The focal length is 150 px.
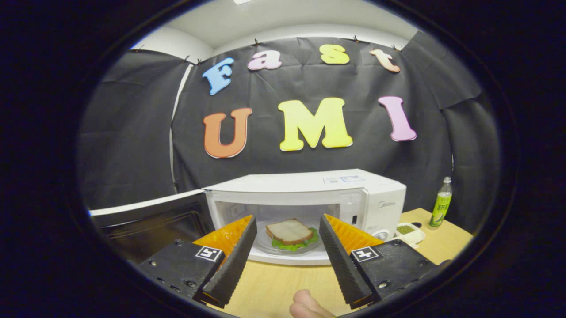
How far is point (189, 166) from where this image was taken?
62.7 centimetres

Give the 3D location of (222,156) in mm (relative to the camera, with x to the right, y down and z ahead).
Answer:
(-317, -34, 674)

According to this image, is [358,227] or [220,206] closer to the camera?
[358,227]

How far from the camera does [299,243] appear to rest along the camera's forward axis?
31.4 centimetres

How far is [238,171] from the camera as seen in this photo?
2.225 ft

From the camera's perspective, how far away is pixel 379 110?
0.558 meters

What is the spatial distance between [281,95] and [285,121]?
7.18 inches

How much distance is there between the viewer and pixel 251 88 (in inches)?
27.85

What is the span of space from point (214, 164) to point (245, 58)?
33.29 inches

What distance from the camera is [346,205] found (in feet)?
0.758

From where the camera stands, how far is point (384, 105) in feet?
1.789

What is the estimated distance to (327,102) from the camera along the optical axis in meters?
0.639

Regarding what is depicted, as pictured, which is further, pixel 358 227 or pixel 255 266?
pixel 255 266

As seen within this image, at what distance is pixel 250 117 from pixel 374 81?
0.758m

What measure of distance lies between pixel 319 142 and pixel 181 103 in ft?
2.846

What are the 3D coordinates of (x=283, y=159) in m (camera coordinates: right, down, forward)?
(-0.004, -0.012, 0.673)

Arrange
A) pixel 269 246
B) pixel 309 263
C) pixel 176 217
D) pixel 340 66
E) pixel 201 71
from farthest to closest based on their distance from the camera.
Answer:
pixel 201 71 → pixel 340 66 → pixel 269 246 → pixel 309 263 → pixel 176 217

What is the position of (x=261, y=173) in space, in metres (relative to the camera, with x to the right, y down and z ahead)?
(-0.109, 0.063, 0.675)

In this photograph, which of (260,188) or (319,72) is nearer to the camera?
(260,188)

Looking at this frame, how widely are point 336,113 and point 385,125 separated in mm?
267

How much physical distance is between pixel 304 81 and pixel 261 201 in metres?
0.739

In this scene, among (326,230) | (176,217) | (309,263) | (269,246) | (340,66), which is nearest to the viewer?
(326,230)

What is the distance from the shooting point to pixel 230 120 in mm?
690
